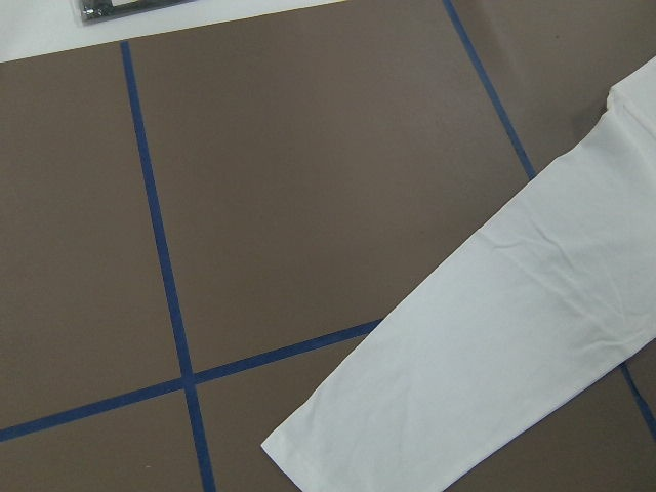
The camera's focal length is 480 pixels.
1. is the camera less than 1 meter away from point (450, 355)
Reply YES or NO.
YES
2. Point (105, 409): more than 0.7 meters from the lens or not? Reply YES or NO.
NO
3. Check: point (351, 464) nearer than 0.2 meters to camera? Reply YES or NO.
NO
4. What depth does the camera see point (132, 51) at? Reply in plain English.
The depth is 0.551 meters.
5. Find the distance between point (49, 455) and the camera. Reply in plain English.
0.402 meters from the camera.
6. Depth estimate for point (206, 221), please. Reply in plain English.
It's about 0.484 meters away.
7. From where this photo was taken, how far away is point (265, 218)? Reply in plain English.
It's roughly 0.490 meters from the lens.
